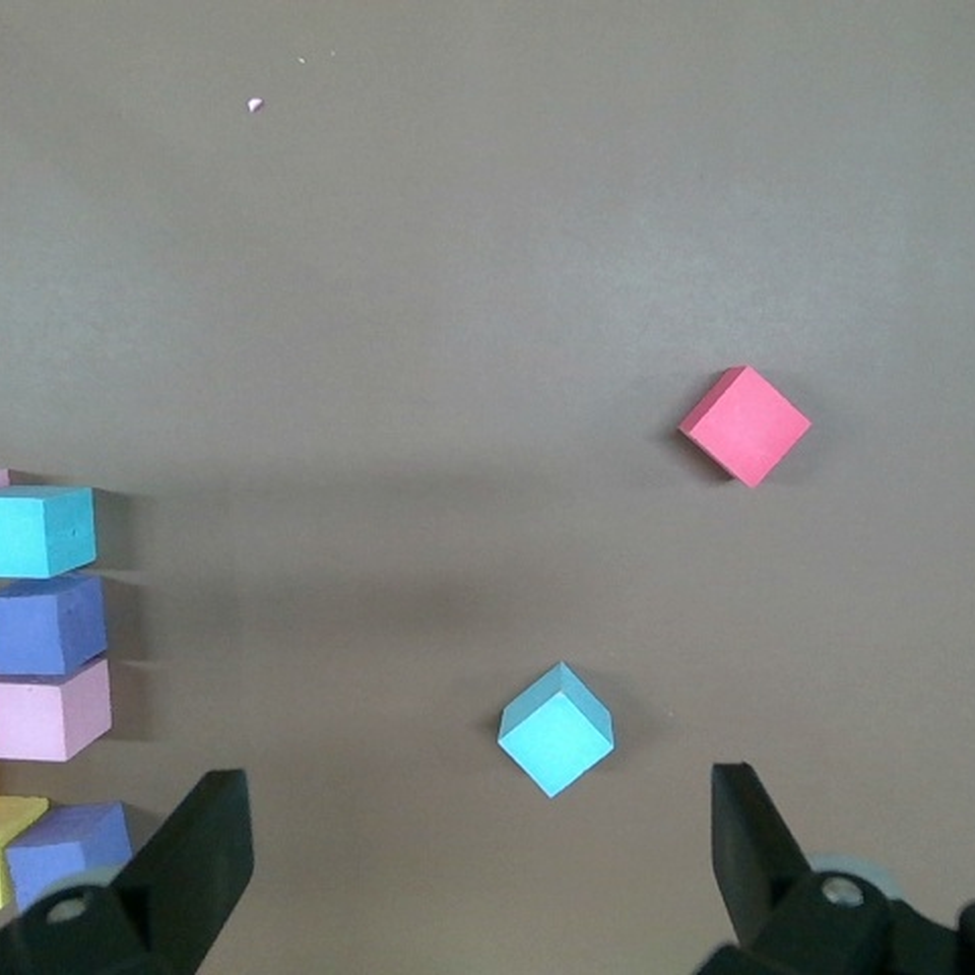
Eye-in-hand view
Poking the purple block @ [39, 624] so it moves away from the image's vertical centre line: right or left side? right
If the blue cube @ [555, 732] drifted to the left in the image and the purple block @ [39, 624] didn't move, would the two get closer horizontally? yes
